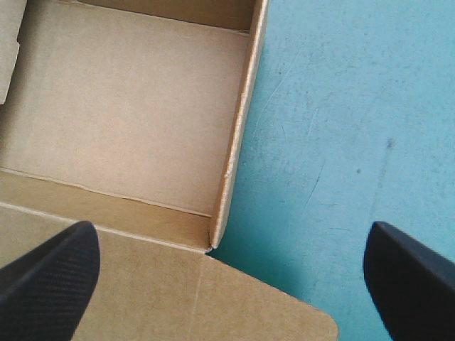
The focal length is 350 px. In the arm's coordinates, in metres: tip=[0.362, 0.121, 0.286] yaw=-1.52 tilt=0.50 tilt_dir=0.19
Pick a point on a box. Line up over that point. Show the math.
Box: at (124, 110)
Spot straight below the gripper: (242, 217)
Error right in the image ≈ -0.114 m
Error up in the image ≈ 0.099 m
Image right, in the arm's axes = (cos(yaw), sin(yaw)) = (cos(-1.52), sin(-1.52)) = (0.051, -0.999)
Image up, in the arm's axes = (-sin(yaw), cos(yaw)) = (0.999, 0.051)
Move = error right · image right + error up · image up = -0.114 · (0.051, -0.999) + 0.099 · (0.999, 0.051) = (0.093, 0.119) m
New position = tip + move = (0.362, 0.121) + (0.093, 0.119) = (0.455, 0.240) m
Length of the move = √(0.093² + 0.119²) = 0.151 m
Lined up to begin with (within 0.02 m)? 0.151 ≥ 0.02, so no
